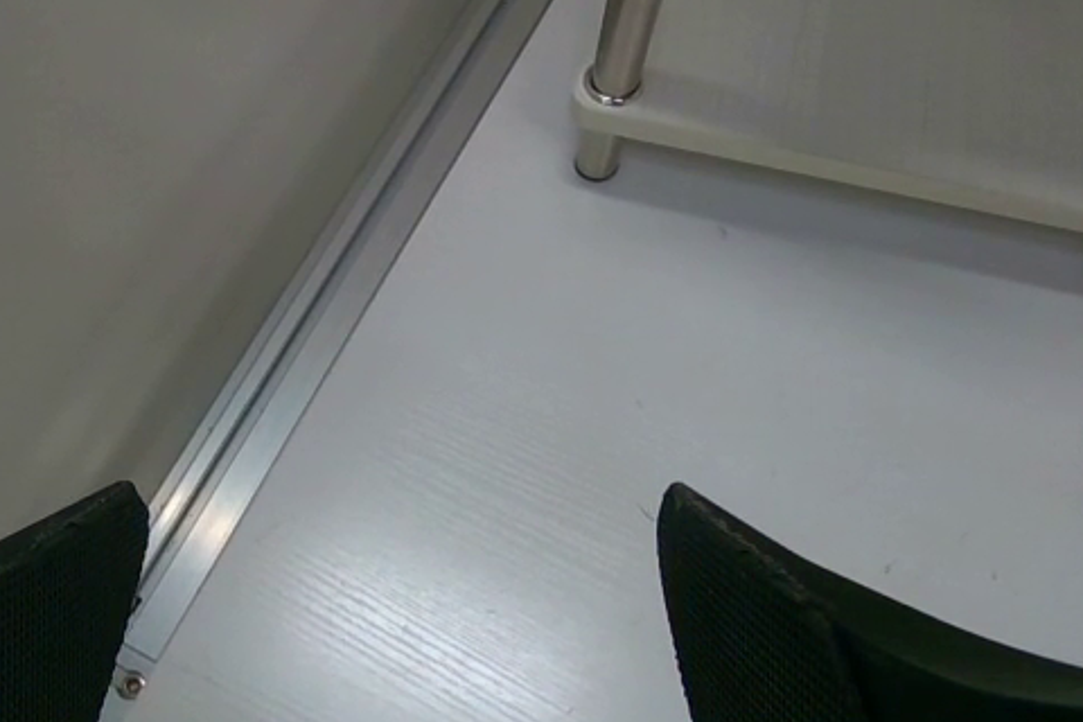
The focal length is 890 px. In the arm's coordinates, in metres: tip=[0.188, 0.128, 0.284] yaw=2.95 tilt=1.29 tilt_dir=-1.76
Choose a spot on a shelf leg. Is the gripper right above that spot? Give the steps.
Shelf leg: pixel (639, 5)
Spot straight below the gripper: (425, 675)
Offset right in the image ~ 0.095 m
Offset up in the image ~ 0.271 m
Image right, in the arm's axes = (cos(yaw), sin(yaw)) = (cos(2.95), sin(2.95)) = (-0.982, 0.190)
Image up, in the arm's axes = (-sin(yaw), cos(yaw)) = (-0.190, -0.982)
Move = offset right * image right + offset up * image up = 0.095 * (-0.982, 0.190) + 0.271 * (-0.190, -0.982) = (-0.145, -0.248) m
Goal = tip + move = (0.188, 0.128) + (-0.145, -0.248) = (0.043, -0.120) m
Distance to move = sqrt((-0.145)**2 + (-0.248)**2) = 0.287 m
Lined up (within 0.02 m)? 0.287 >= 0.02, so no
